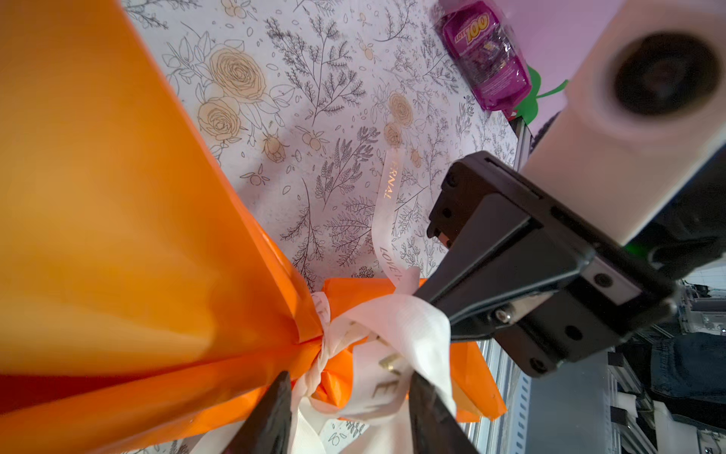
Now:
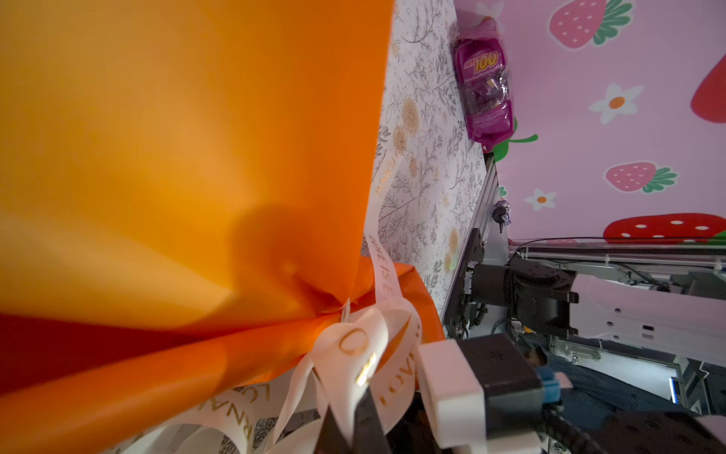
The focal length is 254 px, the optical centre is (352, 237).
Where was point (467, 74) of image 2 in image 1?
[461, 47]
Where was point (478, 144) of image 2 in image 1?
[497, 113]
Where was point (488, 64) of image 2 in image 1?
[480, 29]
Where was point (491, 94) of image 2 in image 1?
[493, 57]
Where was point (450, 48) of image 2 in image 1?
[436, 29]
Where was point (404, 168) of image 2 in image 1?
[404, 161]
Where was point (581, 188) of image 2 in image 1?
hidden
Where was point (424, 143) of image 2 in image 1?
[425, 131]
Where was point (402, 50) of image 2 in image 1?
[377, 51]
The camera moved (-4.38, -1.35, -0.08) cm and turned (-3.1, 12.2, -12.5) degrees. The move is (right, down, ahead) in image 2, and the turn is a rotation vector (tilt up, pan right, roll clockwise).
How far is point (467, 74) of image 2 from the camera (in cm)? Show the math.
Same point in image 1: (461, 47)
Lens distortion: small, but non-square pixels can throw off triangulation
Depth ≈ 39.5 cm
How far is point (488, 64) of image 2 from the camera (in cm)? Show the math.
Same point in image 1: (480, 29)
Lens distortion: small, but non-square pixels can throw off triangulation
Depth ≈ 37.8 cm
